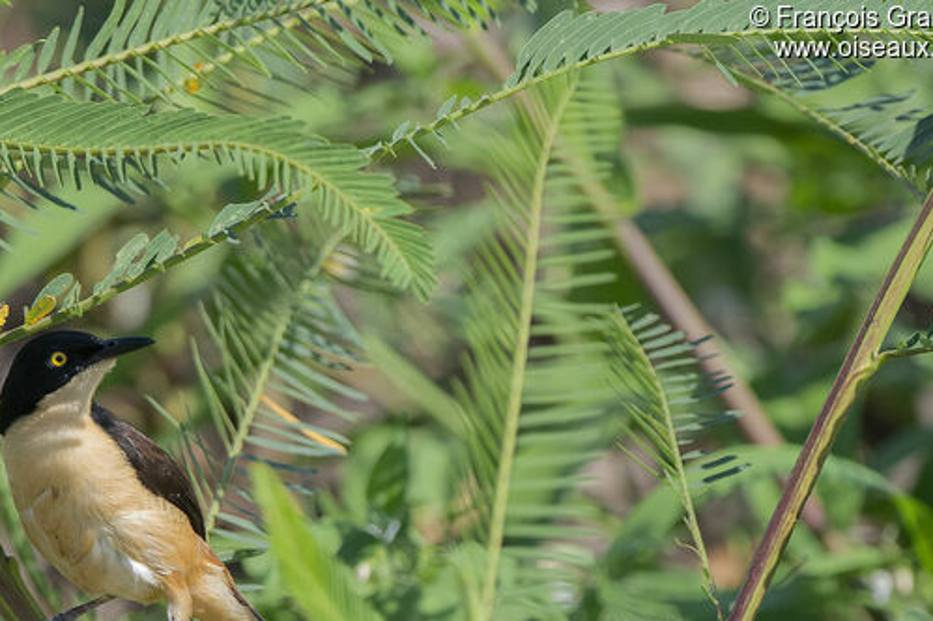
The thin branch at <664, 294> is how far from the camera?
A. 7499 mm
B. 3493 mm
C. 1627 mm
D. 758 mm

D

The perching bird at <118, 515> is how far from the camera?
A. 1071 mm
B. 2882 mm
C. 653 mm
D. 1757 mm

C

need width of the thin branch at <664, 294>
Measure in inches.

0.4 in

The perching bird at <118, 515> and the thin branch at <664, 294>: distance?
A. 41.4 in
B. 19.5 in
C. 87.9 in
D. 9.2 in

D

